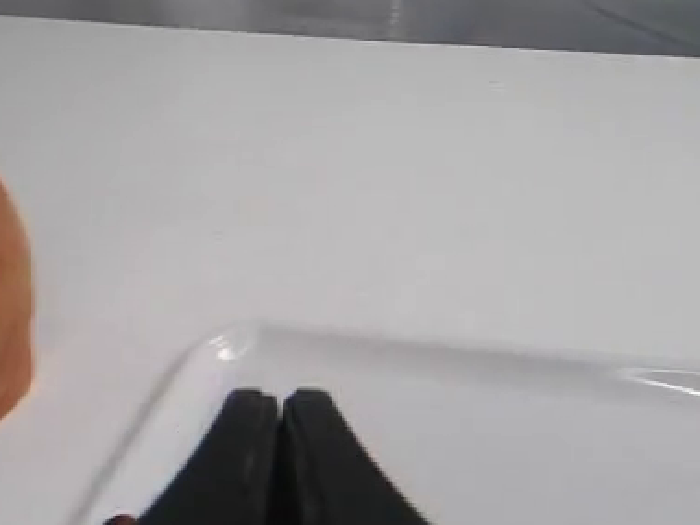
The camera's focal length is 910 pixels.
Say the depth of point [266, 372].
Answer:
41.9cm
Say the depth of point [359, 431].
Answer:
38.6cm
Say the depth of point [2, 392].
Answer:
39.1cm
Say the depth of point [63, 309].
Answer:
46.6cm
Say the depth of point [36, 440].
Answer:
38.7cm
